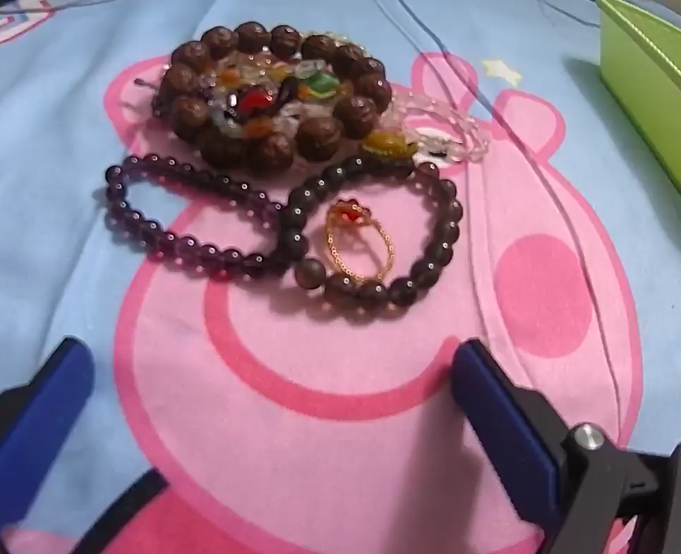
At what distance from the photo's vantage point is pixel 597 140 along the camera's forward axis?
0.629ft

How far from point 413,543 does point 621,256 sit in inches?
5.20

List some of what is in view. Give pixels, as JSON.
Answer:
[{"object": "purple bead bracelet", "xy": [188, 222]}, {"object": "big brown bead bracelet", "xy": [273, 95]}, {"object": "dark bead bracelet", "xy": [379, 236]}]

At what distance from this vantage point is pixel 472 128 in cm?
17.7

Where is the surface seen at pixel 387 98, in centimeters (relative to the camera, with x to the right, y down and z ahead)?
(2.0, -6.8, 15.9)

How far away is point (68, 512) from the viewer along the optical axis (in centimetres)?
8.1

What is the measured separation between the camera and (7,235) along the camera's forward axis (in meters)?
0.116

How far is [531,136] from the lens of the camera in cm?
18.2

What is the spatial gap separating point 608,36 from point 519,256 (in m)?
0.192

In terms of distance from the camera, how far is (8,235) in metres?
0.116

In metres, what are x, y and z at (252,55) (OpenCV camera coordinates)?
(-0.035, -0.094, 0.165)

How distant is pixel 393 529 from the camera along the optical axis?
0.095 m

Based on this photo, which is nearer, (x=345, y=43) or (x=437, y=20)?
(x=345, y=43)

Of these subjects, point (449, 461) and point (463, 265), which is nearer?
point (449, 461)

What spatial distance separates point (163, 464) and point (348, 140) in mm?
124

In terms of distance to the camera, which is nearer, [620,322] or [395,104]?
[620,322]

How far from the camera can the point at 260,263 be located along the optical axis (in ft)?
0.411

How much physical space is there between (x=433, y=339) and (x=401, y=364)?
0.013 m
